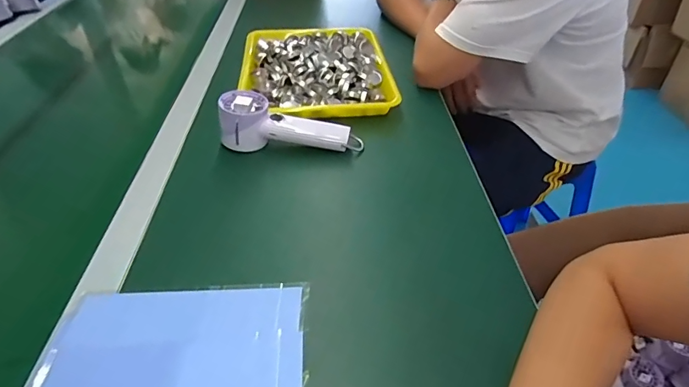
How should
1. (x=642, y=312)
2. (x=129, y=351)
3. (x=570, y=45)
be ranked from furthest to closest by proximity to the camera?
(x=570, y=45), (x=129, y=351), (x=642, y=312)

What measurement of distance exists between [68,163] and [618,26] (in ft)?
6.61

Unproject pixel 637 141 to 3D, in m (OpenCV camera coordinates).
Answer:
(1.320, -0.237, 1.858)

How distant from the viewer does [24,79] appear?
178.4 centimetres

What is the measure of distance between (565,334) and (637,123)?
2010 millimetres

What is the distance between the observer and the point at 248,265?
2.136ft

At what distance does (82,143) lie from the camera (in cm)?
198.5

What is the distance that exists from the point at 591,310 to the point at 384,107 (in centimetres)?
42.5

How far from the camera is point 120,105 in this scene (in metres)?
2.01

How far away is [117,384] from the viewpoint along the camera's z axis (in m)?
0.38

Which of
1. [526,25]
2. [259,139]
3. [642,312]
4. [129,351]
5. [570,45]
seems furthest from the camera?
[570,45]

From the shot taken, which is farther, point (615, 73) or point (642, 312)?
point (615, 73)

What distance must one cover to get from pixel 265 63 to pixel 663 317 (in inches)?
26.60

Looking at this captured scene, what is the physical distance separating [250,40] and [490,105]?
19.51 inches

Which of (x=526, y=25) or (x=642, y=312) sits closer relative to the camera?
(x=642, y=312)

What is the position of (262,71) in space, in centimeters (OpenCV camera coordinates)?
(-13.5, -20.7, 76.0)

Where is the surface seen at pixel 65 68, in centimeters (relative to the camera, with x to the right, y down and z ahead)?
(-109.1, -49.6, 185.0)

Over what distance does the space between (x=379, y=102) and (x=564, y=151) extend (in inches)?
17.68

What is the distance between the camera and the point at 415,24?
94.8 cm

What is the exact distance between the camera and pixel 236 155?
0.64m

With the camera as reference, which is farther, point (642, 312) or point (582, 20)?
point (582, 20)

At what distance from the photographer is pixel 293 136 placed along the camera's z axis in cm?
60.6

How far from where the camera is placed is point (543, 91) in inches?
32.46
